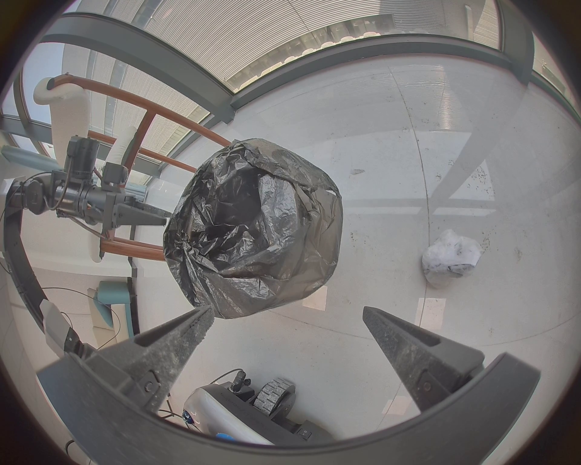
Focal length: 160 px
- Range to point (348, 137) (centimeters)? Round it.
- The camera is 38 cm from point (348, 137).
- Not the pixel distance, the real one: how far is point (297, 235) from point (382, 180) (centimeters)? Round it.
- I'd say 31 cm.
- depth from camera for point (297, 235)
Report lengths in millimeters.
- It's 145 mm away.
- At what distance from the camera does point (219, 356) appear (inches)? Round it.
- Somewhere near 21 in.
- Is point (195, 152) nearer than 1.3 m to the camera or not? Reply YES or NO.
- YES
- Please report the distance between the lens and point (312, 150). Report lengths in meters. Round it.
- Approximately 0.44 m.
